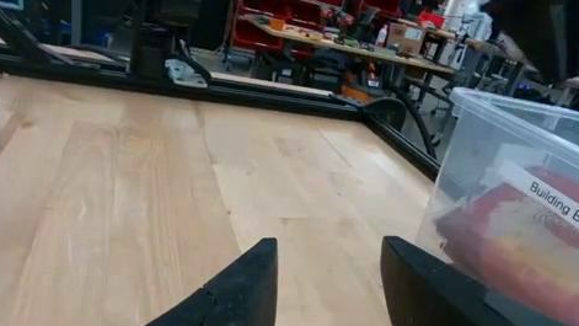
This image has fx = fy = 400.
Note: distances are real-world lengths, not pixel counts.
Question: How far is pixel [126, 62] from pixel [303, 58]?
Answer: They're about 103.5 inches apart.

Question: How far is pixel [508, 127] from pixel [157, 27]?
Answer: They're about 18.5 inches apart.

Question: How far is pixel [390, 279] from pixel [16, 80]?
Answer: They're about 21.7 inches apart.

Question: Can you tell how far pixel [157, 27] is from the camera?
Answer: The depth is 22.0 inches.

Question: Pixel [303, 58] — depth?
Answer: I'd say 123.6 inches.

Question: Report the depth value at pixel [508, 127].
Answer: About 10.2 inches.

